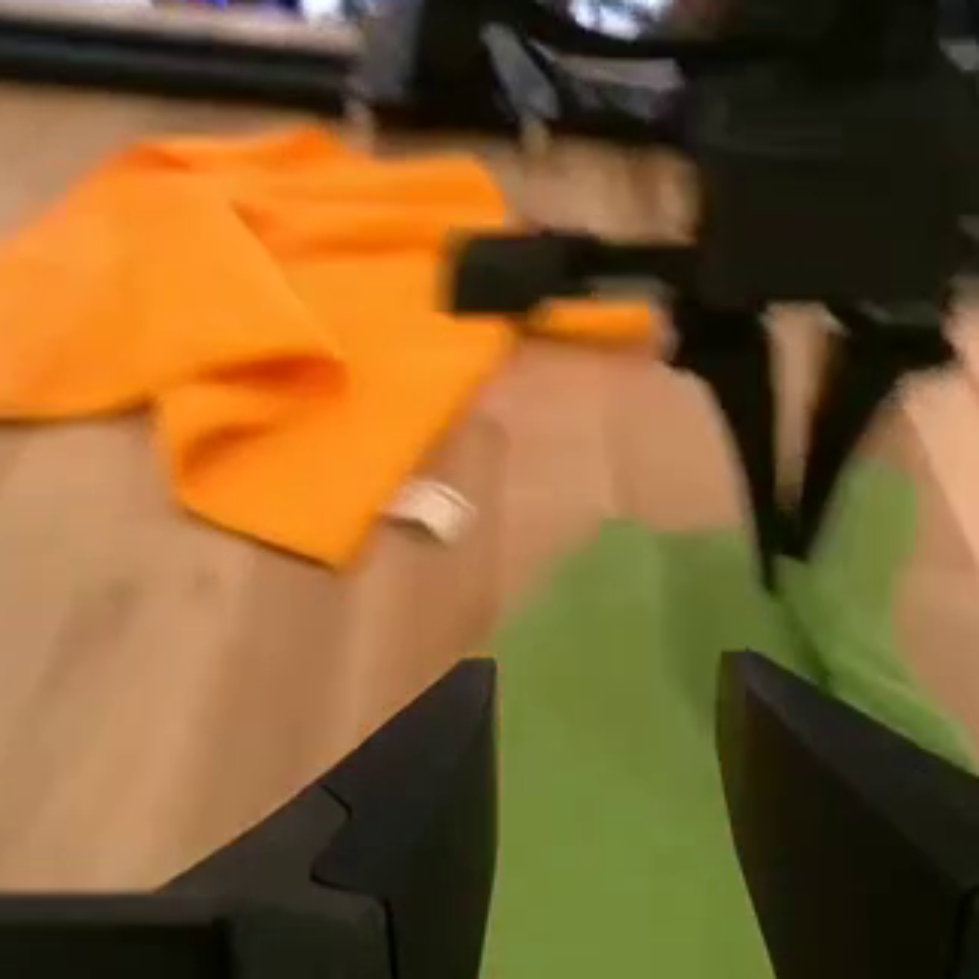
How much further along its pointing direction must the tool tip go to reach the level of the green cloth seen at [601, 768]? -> The approach-axis offset between the TCP and the green cloth seen at [601, 768] is 14.2 cm.
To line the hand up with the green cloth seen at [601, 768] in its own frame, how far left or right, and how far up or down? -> To line the gripper up with the green cloth seen at [601, 768] in its own frame, it should move 1.5 cm right and 10.4 cm down.
